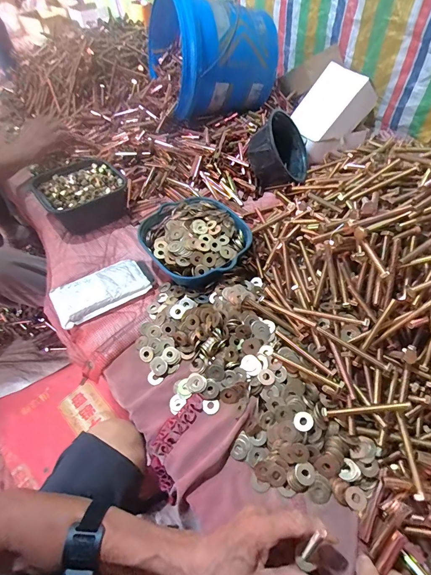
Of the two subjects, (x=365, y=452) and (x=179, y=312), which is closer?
(x=365, y=452)

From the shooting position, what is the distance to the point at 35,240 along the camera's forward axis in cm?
131.8

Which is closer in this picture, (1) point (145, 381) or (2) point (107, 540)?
(2) point (107, 540)

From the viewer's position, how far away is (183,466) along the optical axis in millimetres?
427

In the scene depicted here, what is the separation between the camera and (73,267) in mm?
624

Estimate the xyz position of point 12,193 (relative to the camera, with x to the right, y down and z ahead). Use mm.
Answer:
(-530, -245, 828)

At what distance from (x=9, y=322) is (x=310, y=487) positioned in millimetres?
1027

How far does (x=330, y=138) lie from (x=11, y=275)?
32.06 inches

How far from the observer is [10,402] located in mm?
927

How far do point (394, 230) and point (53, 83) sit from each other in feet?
3.84

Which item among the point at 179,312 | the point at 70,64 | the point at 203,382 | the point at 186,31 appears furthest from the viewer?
the point at 70,64

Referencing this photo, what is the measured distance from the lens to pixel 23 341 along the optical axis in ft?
3.42

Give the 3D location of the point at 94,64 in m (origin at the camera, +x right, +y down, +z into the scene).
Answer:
(-0.365, -0.674, 0.958)

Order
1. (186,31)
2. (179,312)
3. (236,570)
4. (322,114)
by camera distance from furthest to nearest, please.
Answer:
(322,114) > (186,31) > (179,312) > (236,570)

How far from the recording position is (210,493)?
0.41m

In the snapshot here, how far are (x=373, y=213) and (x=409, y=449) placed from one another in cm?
30.6

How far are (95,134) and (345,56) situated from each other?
29.53 inches

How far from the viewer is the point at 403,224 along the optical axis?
45.7 centimetres

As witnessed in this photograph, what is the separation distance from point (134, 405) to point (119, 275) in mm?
238

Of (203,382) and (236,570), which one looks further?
(203,382)

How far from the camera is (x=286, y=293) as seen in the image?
1.816 feet

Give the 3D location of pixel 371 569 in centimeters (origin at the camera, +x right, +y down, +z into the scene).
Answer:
(16.3, 29.3, 32.9)

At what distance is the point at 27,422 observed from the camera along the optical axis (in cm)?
90.0
